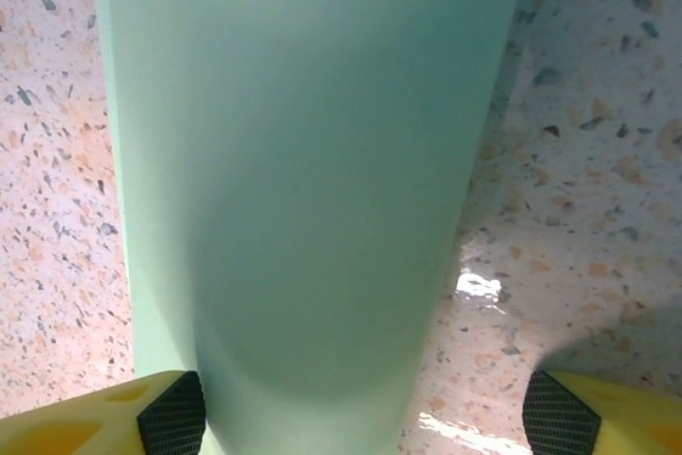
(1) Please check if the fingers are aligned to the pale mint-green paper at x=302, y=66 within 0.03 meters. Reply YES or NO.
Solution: NO
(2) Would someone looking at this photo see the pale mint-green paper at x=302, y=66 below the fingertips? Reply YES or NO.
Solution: NO
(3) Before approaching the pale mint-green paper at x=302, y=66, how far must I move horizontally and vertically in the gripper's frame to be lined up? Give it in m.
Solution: left 0.011 meters, up 0.060 meters
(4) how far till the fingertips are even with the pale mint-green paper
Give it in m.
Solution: 0.014 meters
